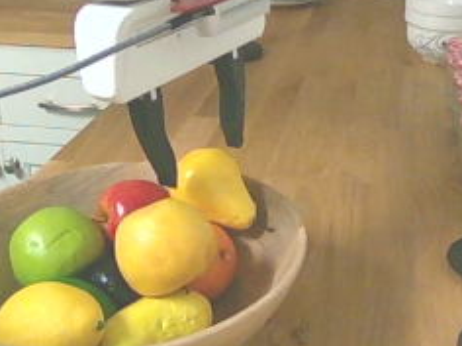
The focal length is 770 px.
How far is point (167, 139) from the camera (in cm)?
64.7
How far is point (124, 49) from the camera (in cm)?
58.6
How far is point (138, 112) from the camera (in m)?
0.634
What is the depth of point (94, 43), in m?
0.575
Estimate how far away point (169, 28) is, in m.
0.624
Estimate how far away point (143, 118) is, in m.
0.633
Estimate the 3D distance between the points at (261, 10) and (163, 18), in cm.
12.3
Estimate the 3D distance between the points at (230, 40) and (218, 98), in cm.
6.5
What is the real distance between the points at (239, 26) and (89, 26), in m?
0.156
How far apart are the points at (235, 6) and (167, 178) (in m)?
0.164
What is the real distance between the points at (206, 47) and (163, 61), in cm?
5.1
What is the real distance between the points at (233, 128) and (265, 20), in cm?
10.6
